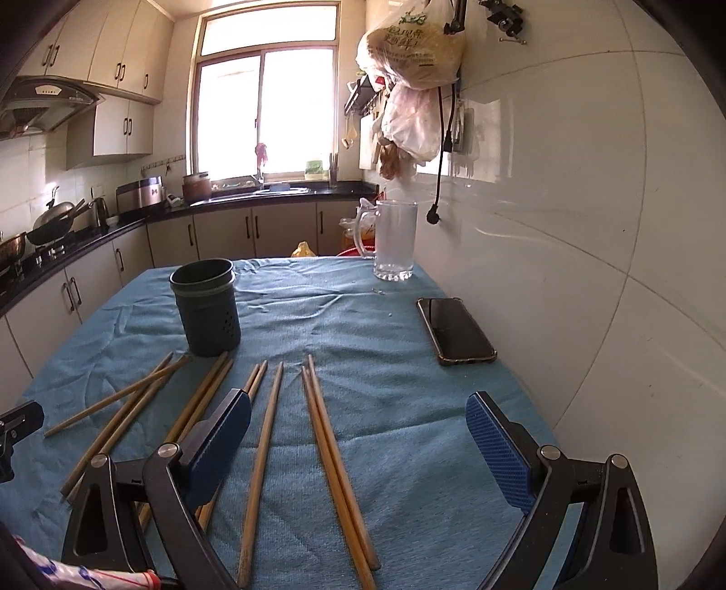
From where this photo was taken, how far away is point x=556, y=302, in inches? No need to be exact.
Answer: 14 inches
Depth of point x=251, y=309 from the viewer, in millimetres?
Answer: 421 millimetres
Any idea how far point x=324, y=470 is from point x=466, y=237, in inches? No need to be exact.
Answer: 23 inches
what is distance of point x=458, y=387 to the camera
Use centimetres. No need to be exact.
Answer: 28 centimetres
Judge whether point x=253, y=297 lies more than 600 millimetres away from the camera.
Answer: nope
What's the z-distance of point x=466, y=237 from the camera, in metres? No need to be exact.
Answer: 0.61 metres
